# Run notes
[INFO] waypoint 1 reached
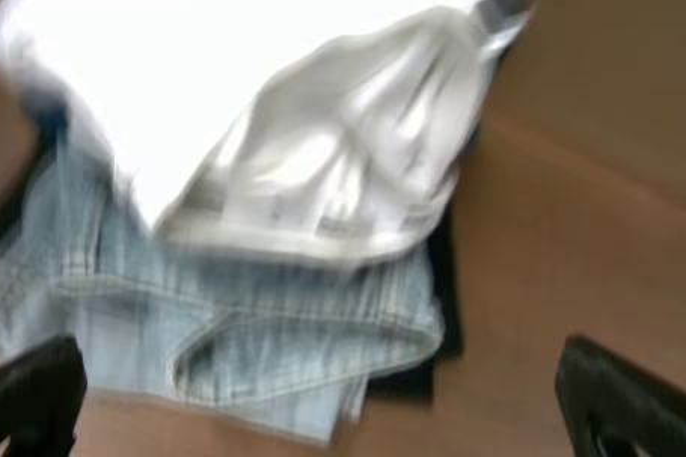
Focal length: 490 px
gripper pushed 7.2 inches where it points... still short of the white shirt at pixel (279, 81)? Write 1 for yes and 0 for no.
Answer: 0
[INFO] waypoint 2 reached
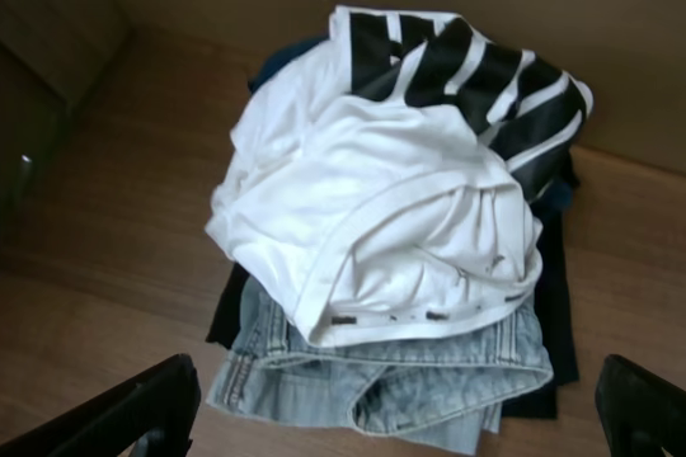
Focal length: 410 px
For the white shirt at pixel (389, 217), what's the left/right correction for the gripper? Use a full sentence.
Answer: To be in line with the white shirt at pixel (389, 217), the fingertips should slide 0.2 inches left.
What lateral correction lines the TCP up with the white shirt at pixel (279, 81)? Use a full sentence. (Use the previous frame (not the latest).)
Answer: The off-center distance of the white shirt at pixel (279, 81) from the gripper centerline is 0.7 inches left.
